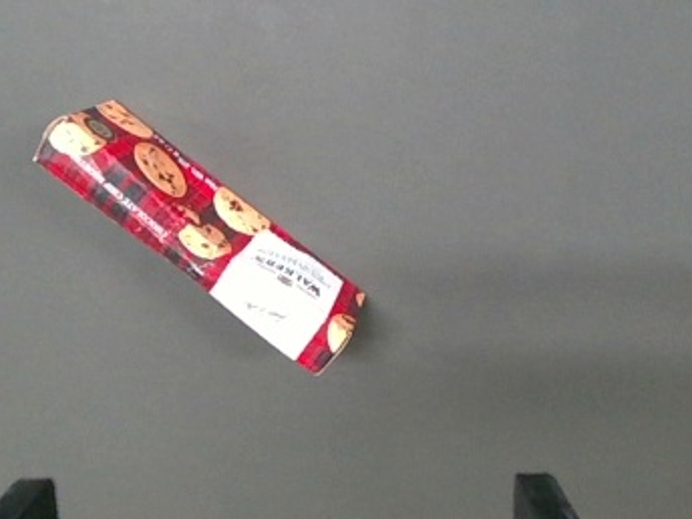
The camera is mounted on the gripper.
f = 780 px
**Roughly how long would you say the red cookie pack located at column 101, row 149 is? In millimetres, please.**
244 mm

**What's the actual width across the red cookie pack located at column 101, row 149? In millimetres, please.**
65 mm

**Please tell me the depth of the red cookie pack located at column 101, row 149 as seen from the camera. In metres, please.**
0.504 m

